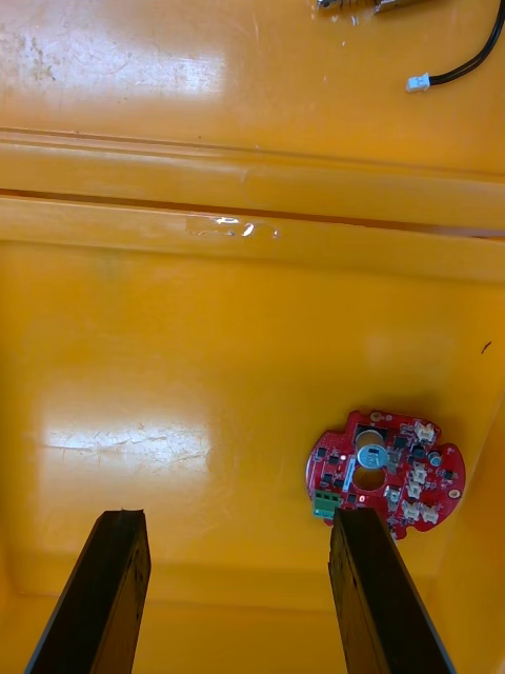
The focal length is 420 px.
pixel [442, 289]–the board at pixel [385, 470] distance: 0.108 m
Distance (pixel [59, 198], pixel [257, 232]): 0.066 m
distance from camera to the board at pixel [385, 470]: 0.238 m
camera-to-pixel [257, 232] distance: 0.138 m
